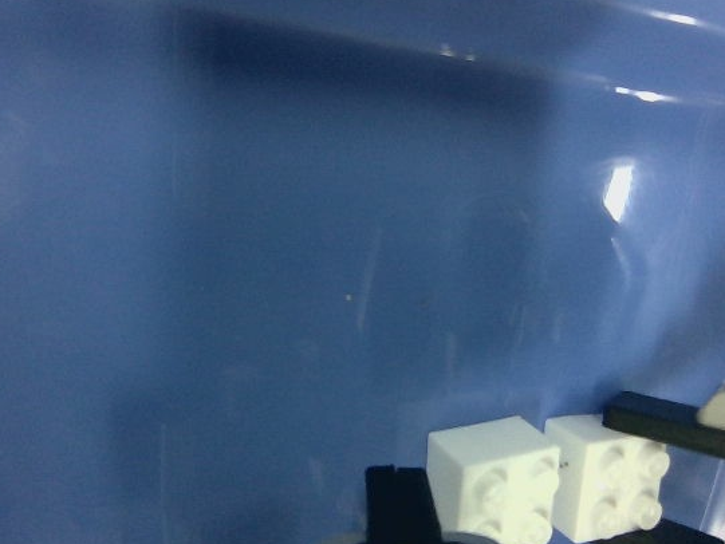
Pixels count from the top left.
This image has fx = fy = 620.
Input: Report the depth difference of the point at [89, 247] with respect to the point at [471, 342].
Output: about -1.8 inches
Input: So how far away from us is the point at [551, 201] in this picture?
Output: about 6.9 inches
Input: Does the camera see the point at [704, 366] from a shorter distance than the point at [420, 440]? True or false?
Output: false
